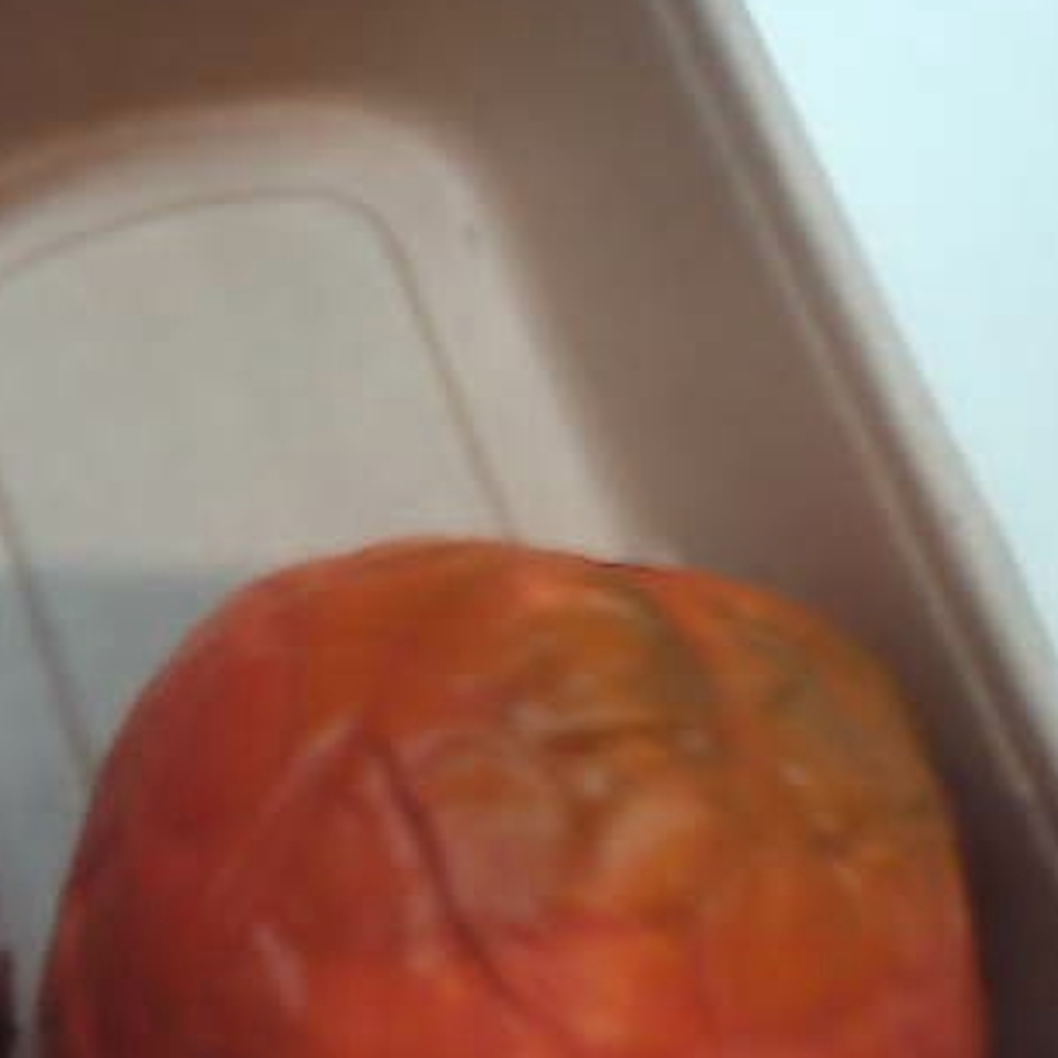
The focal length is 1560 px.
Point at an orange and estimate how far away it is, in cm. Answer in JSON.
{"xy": [513, 873], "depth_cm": 9.5}
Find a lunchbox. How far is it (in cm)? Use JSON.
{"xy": [869, 406], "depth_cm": 14.4}
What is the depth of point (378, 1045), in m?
0.090
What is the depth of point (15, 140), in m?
0.175
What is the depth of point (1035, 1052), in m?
0.140
